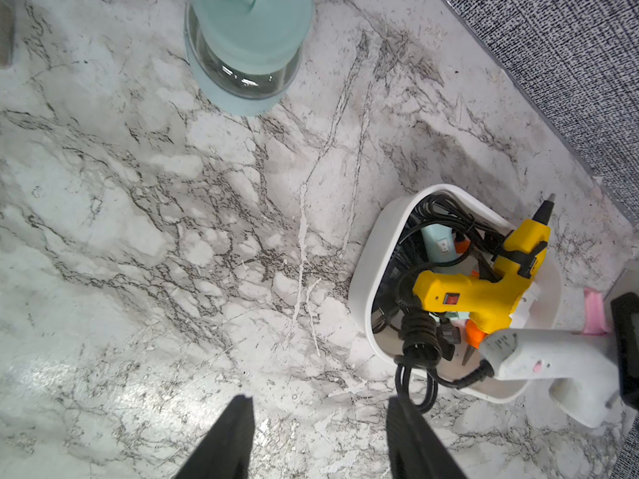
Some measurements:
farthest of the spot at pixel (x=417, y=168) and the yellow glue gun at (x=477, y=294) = spot at pixel (x=417, y=168)
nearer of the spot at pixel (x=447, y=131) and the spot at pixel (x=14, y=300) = spot at pixel (x=14, y=300)
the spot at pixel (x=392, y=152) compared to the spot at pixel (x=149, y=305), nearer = spot at pixel (x=149, y=305)
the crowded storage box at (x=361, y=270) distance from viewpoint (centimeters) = 30.6
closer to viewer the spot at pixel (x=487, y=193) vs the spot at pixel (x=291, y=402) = spot at pixel (x=291, y=402)
